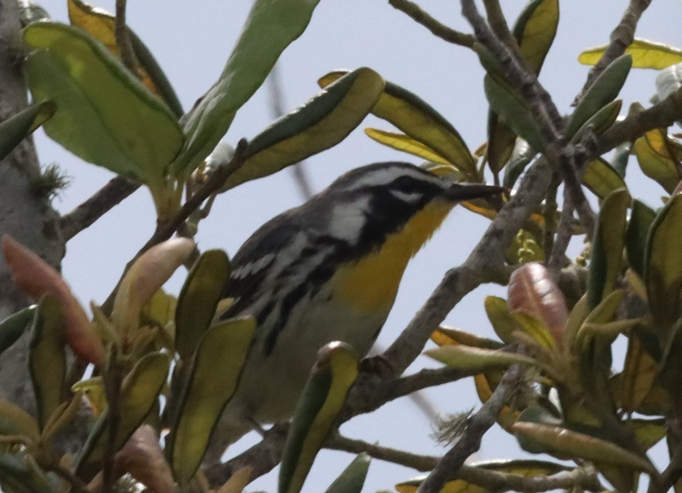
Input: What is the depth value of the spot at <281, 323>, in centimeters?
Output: It's about 36.0 centimeters away.
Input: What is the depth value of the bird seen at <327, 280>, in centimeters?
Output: It's about 36.2 centimeters away.
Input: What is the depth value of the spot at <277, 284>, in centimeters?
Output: It's about 36.8 centimeters away.
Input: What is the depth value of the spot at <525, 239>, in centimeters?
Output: It's about 32.5 centimeters away.
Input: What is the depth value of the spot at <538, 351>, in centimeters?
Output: It's about 23.1 centimeters away.
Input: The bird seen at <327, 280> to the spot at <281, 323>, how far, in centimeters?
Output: It's about 1.5 centimeters.
